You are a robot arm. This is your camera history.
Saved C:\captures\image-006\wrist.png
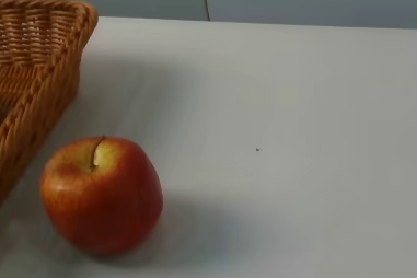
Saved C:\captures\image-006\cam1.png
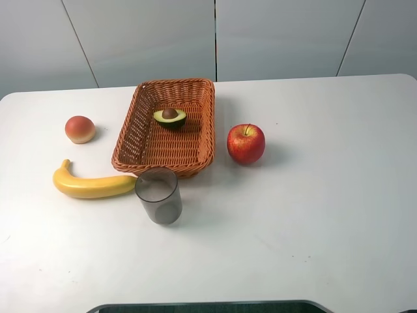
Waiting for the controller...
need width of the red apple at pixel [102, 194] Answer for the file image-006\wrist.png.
0.077 m

